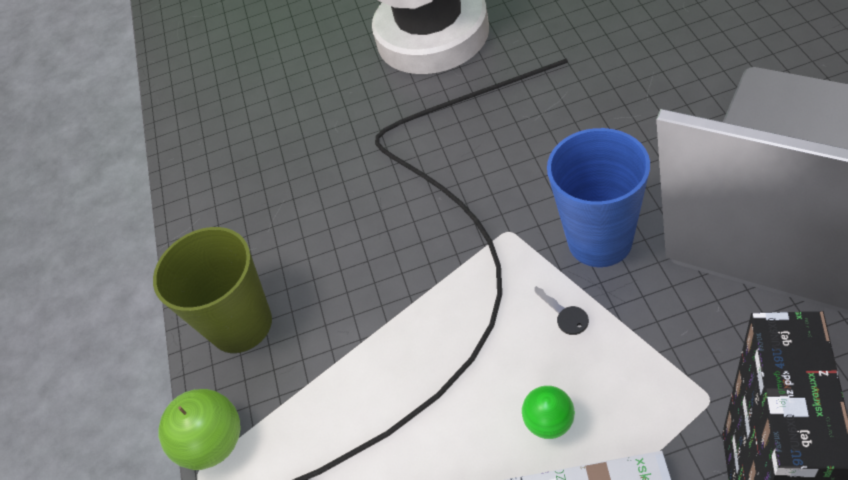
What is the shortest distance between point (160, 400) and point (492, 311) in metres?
1.210

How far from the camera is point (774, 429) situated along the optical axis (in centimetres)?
44.1

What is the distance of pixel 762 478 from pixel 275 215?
20.34 inches

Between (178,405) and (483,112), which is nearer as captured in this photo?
(178,405)

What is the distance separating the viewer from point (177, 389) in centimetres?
73.0

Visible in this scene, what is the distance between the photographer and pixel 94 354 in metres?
1.829

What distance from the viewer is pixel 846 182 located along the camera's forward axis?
493mm

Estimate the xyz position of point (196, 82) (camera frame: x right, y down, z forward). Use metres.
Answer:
(-0.265, -0.183, 0.976)

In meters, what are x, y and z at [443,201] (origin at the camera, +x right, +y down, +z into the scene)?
(0.019, -0.037, 0.801)

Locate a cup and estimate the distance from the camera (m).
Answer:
(599, 178), 0.719 m

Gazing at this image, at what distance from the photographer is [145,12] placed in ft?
3.544

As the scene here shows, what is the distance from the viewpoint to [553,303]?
708mm

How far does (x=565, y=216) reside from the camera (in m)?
0.679

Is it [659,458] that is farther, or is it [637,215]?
[637,215]

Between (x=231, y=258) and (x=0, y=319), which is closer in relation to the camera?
(x=231, y=258)

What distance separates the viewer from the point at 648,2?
0.915 meters

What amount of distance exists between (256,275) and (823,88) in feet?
1.793

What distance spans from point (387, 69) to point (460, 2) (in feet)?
0.352
